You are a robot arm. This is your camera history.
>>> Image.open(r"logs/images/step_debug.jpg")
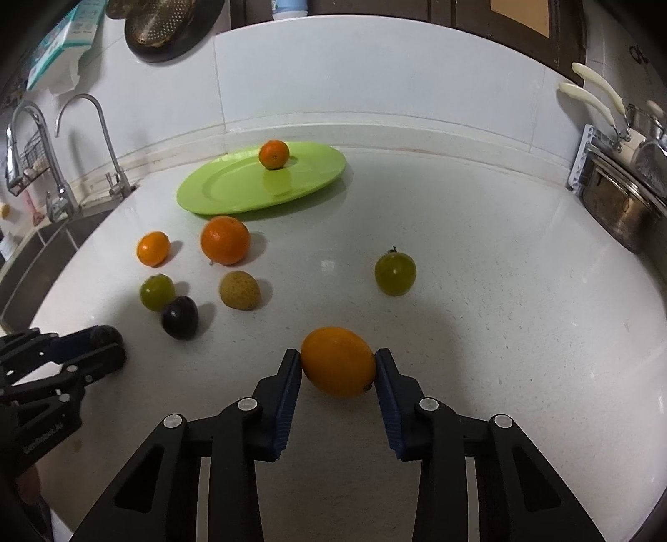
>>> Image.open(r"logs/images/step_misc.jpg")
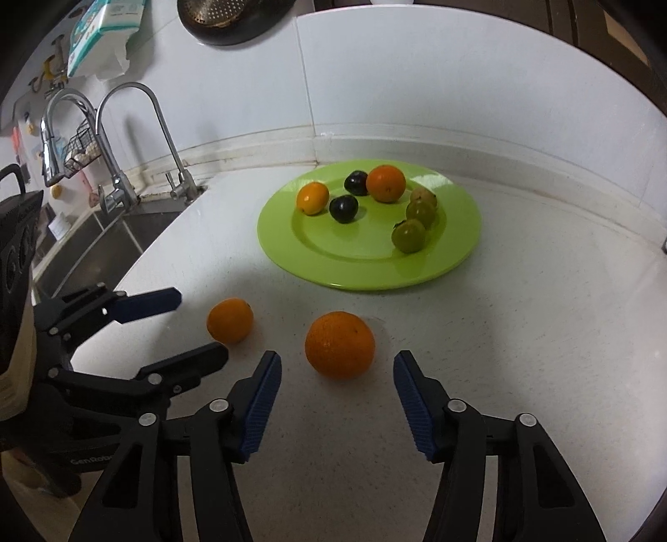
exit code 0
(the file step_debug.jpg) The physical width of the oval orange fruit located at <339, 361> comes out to 0.033 m.
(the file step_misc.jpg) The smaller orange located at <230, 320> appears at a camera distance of 0.161 m.
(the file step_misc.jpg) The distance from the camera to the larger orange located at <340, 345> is 0.132 m.
